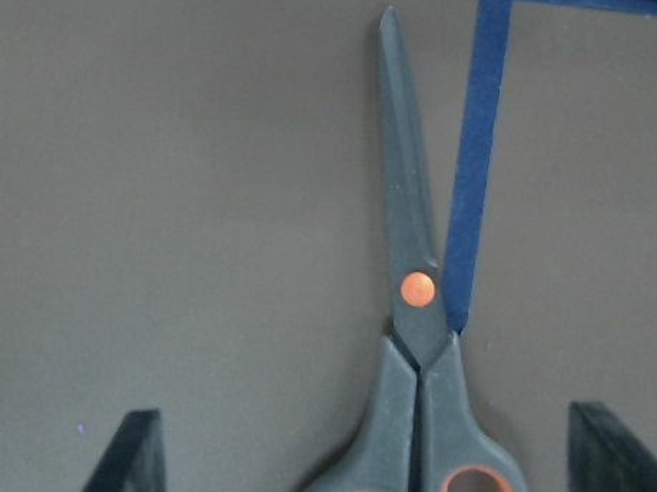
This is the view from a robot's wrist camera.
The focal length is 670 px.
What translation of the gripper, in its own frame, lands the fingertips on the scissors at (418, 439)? right by 2.1 centimeters, down by 2.6 centimeters, forward by 4.2 centimeters
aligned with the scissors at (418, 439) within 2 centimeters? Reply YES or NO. NO
